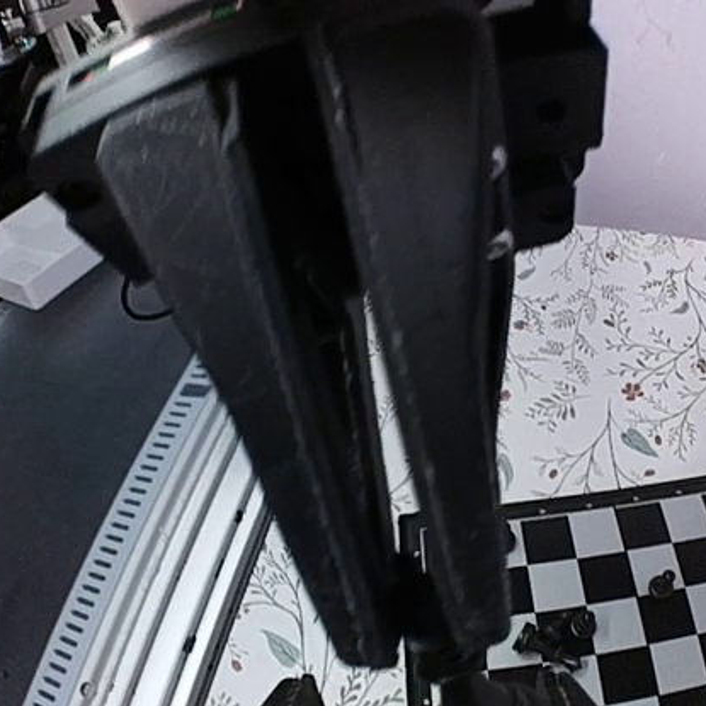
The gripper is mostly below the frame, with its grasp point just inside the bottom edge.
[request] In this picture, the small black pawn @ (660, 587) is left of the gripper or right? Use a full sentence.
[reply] From the hand's current position, the small black pawn @ (660, 587) is to the right.
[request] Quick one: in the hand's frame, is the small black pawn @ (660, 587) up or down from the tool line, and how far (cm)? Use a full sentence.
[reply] The up/down move of the end effector in its own frame that lines it up with the small black pawn @ (660, 587) is 14.7 cm down.
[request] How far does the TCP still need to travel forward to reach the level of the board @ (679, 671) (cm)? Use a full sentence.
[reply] Depth-wise, along the approach, the board @ (679, 671) lies in front of the fingers by 13.2 cm.
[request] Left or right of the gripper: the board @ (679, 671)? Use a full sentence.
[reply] In this image, the board @ (679, 671) sits on the gripper's right.
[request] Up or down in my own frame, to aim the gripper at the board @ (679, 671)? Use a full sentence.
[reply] In gripper coordinates, pointing straight at the board @ (679, 671) requires the gripper to move down.
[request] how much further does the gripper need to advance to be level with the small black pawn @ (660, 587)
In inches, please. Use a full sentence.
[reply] Projected onto the approach axis, the distance from the fingertips to the small black pawn @ (660, 587) comes to 6.9 in.
